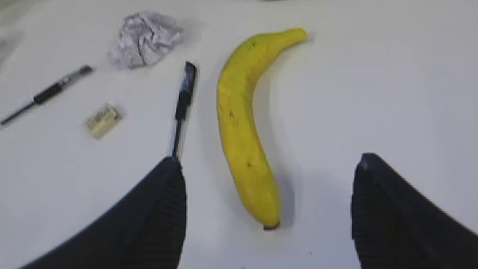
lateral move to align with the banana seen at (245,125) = Left 0.6 in
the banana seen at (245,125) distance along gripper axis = 8.5 in
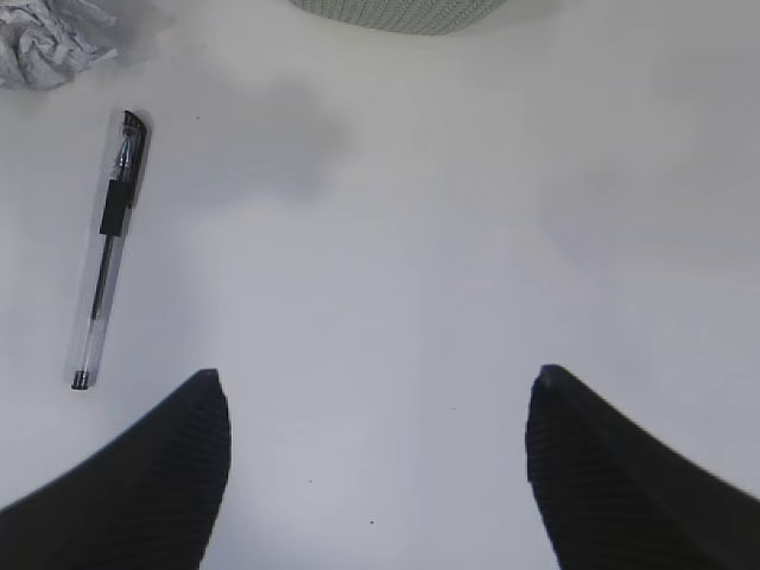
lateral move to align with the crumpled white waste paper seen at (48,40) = Left 6.1 in
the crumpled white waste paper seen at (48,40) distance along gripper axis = 8.2 in
